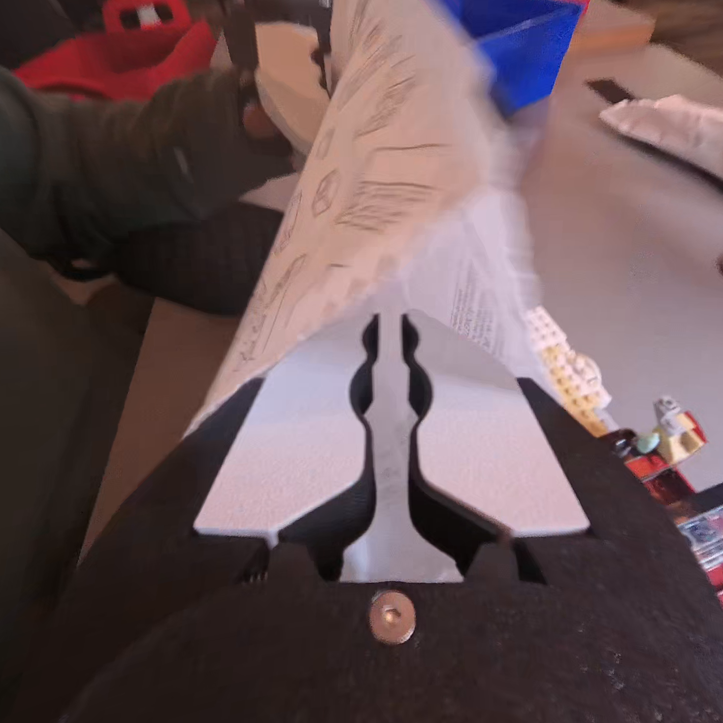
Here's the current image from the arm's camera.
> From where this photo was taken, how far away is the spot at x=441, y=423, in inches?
3.3 in or so.
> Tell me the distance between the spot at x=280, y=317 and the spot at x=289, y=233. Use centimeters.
Straight line: 3.3 cm.
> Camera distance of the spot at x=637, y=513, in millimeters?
About 64 mm.
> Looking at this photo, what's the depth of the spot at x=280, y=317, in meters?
Looks like 0.103 m.
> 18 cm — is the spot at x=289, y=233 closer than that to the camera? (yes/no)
yes
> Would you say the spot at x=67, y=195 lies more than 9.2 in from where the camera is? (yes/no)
yes
